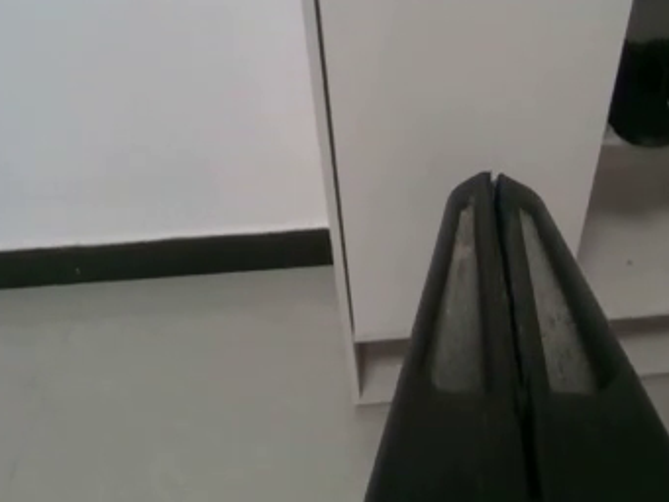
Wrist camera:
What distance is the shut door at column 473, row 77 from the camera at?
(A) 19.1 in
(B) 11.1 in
(A) 19.1 in
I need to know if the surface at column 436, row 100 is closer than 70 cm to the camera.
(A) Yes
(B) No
(A) Yes
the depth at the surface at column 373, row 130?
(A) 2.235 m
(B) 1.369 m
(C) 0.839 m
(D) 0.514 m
(D) 0.514 m
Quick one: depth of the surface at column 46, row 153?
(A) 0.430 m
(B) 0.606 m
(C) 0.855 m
(C) 0.855 m
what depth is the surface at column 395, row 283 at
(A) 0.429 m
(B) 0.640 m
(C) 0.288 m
(B) 0.640 m
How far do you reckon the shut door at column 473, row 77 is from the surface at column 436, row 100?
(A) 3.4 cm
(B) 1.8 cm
(A) 3.4 cm
